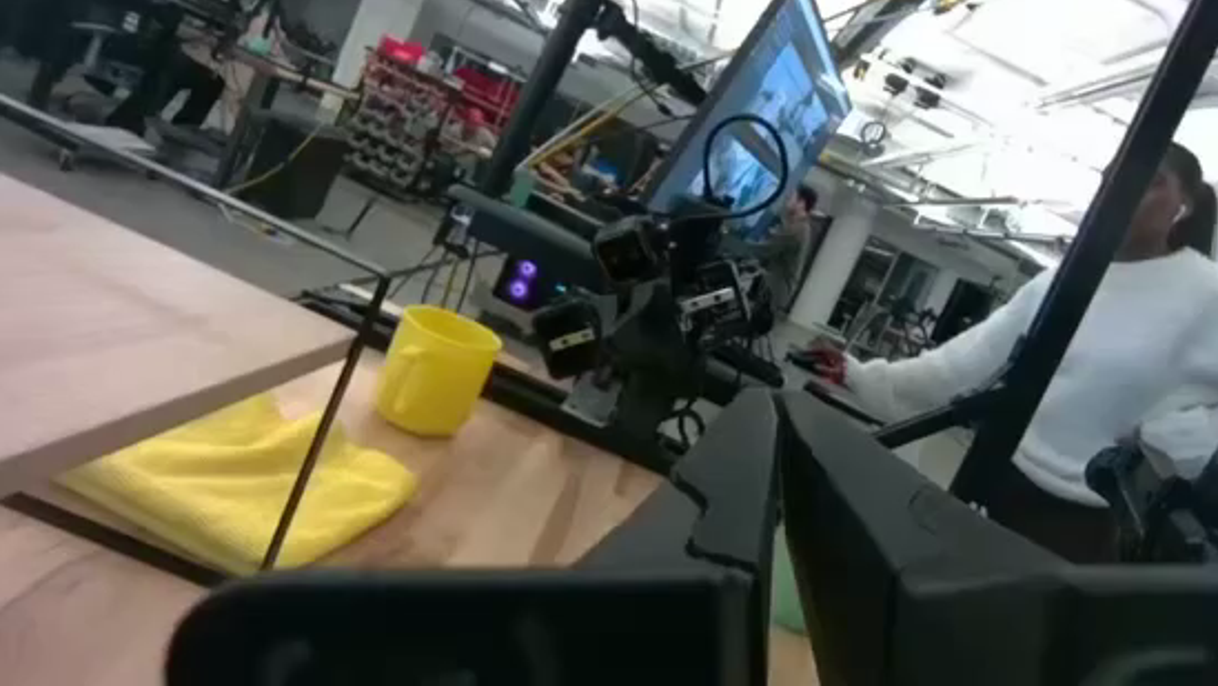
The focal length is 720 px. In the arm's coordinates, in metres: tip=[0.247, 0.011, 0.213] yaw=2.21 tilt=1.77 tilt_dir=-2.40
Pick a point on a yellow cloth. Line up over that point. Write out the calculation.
Yellow cloth: pixel (196, 485)
Going straight down, the gripper lands: below the image
Error right in the image ≈ -0.213 m
Error up in the image ≈ 0.260 m
Image right, in the arm's axes = (cos(yaw), sin(yaw)) = (cos(2.21), sin(2.21)) = (-0.597, 0.803)
Image up, in the arm's axes = (-sin(yaw), cos(yaw)) = (-0.803, -0.597)
Move = error right * image right + error up * image up = -0.213 * (-0.597, 0.803) + 0.260 * (-0.803, -0.597) = (-0.082, -0.326) m
Goal = tip + move = (0.247, 0.011) + (-0.082, -0.326) = (0.165, -0.315) m
Length of the move = sqrt((-0.082)^2 + (-0.326)^2) = 0.336 m
Lined up before the move (within 0.02 m)? 0.336 >= 0.02, so no
